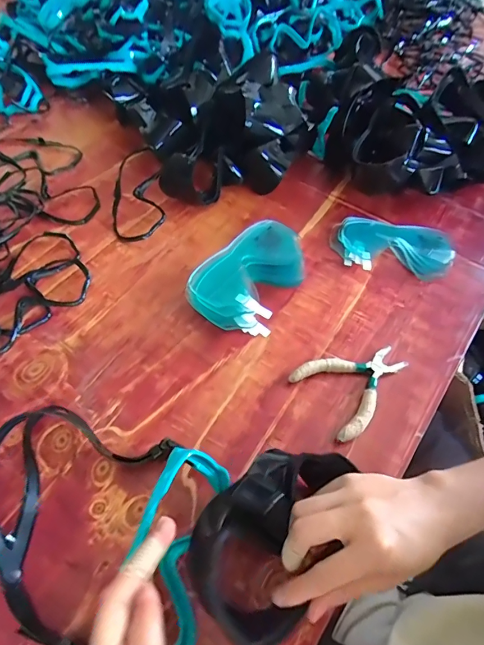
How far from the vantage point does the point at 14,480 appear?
0.382m

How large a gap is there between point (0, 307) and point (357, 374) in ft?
1.441

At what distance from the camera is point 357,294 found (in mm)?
525

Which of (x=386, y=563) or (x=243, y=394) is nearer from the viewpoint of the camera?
(x=386, y=563)

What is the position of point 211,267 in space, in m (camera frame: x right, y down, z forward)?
(-0.036, -0.067, 0.480)

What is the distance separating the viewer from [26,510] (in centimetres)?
35.7

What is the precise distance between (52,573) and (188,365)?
0.226 metres

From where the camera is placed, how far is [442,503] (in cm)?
30.9

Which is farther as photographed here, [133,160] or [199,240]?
[133,160]

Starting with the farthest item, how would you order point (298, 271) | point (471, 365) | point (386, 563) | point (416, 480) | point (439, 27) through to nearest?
1. point (439, 27)
2. point (471, 365)
3. point (298, 271)
4. point (416, 480)
5. point (386, 563)

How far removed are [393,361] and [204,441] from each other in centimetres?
23.9

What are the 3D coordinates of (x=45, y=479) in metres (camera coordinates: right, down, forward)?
(-0.188, 0.150, 0.380)

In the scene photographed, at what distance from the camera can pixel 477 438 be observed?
571 mm

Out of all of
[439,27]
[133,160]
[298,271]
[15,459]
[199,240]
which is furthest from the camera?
[439,27]

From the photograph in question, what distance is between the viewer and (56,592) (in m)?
0.329

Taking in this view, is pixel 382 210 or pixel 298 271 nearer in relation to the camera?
pixel 298 271

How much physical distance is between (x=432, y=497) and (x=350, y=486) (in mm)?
68

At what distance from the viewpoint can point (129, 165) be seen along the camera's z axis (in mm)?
655

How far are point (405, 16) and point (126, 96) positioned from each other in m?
0.851

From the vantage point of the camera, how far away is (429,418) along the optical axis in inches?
17.02

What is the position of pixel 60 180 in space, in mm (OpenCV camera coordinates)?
(-293, -230, 643)

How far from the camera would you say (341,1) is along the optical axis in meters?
0.972

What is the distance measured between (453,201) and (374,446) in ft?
1.458
